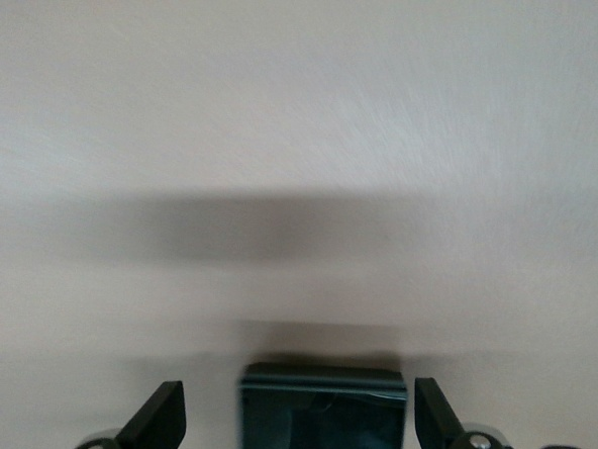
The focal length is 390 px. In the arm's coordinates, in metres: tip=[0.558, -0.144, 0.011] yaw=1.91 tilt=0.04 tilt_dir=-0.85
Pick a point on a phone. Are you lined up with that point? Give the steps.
Phone: at (323, 426)
Going straight down, the gripper lands at: (300, 386)
Gap right in the image ≈ 0.009 m
Gap up in the image ≈ -0.018 m
Image right, in the arm's axes = (cos(yaw), sin(yaw)) = (cos(1.91), sin(1.91)) = (-0.333, 0.943)
Image up, in the arm's axes = (-sin(yaw), cos(yaw)) = (-0.943, -0.333)
Move = gap right × image right + gap up × image up = 0.009 × (-0.333, 0.943) + (-0.018) × (-0.943, -0.333) = (0.014, 0.014) m
Target = tip + move = (0.558, -0.144) + (0.014, 0.014) = (0.572, -0.130) m
Distance to move = √(0.014² + 0.014²) = 0.01980 m
Lined up (within 0.02 m)? 0.01980 < 0.02, so yes
